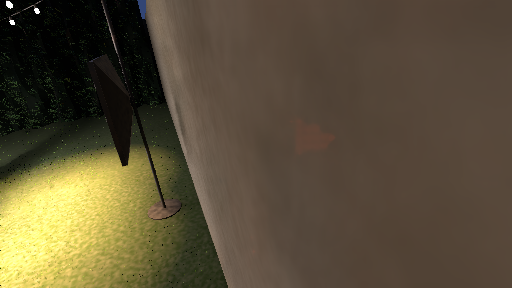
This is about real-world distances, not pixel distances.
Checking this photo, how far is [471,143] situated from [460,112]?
0.019m

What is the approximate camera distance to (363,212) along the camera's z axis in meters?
0.280

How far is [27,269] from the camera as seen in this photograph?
9.977 feet

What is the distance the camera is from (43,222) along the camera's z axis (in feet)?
12.547

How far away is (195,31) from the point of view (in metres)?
0.930

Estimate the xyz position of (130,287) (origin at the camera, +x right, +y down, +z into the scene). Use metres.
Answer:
(-1.165, 1.332, 2.660)

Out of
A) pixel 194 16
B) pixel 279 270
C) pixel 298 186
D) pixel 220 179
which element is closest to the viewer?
pixel 298 186

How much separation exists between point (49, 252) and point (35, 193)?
6.171 feet

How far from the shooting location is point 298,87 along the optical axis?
34.5cm

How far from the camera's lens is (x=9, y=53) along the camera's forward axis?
25.443 ft

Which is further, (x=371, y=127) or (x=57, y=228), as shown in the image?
(x=57, y=228)

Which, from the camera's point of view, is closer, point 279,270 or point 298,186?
point 298,186

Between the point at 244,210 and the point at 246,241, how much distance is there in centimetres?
16.9

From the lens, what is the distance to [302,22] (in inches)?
11.85

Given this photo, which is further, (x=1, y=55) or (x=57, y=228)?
(x=1, y=55)

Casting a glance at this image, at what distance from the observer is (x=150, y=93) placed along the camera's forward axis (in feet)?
30.705

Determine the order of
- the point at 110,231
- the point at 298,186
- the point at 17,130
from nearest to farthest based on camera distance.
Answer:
the point at 298,186 → the point at 110,231 → the point at 17,130

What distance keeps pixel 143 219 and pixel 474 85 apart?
12.842ft

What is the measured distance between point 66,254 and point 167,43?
8.610 feet

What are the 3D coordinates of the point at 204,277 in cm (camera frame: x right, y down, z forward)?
(-47.9, 124.1, 266.3)

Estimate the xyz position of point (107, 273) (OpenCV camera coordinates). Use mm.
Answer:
(-1479, 1290, 2853)

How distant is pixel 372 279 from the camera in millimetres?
294

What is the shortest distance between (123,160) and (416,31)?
3.055m
